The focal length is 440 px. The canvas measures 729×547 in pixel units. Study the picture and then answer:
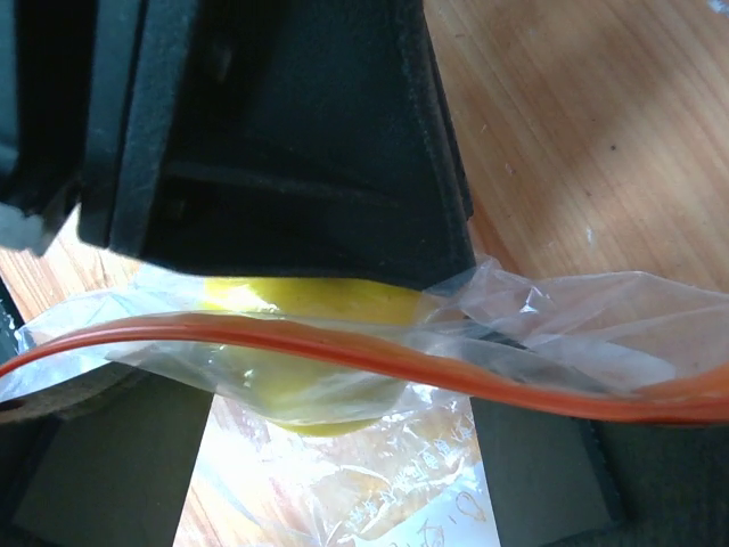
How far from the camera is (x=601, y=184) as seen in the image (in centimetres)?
13.5

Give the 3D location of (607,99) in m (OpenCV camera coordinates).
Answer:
(0.073, -0.051, 0.130)

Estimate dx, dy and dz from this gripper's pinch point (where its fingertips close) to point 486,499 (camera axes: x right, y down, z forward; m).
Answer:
(0.055, 0.069, 0.021)

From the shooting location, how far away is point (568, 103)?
5.30 inches

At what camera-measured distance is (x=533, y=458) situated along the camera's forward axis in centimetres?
9.0

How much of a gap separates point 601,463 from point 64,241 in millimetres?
273

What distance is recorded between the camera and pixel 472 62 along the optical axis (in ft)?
0.470

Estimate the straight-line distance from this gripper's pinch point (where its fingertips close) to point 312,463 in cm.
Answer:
8.7

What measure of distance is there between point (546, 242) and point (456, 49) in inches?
2.75

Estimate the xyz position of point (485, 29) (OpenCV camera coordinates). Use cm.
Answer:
(4.0, -7.7, 14.0)

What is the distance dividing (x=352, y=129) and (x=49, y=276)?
254mm

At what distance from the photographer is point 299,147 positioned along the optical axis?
80mm

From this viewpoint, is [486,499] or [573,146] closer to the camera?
[573,146]

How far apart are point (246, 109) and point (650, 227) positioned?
0.399 feet

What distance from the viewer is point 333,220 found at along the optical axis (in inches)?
3.71

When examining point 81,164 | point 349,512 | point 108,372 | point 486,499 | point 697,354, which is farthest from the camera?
point 349,512

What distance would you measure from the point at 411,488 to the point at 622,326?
10.4 centimetres

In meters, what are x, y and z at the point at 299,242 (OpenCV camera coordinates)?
(-0.014, -0.006, 0.098)

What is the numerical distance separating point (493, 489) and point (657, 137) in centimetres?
10.9

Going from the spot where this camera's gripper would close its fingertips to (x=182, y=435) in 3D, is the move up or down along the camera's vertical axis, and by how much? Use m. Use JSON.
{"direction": "down", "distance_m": 0.024}

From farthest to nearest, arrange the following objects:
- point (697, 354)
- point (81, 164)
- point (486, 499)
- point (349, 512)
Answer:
point (349, 512), point (486, 499), point (697, 354), point (81, 164)

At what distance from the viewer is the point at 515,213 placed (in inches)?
5.78

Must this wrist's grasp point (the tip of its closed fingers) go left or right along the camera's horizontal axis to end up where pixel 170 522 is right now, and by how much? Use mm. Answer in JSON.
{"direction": "left", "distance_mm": 41}

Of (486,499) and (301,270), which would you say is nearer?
(301,270)

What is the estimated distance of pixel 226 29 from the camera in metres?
0.065

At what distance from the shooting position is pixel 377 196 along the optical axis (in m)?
0.088

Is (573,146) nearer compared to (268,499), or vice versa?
(573,146)
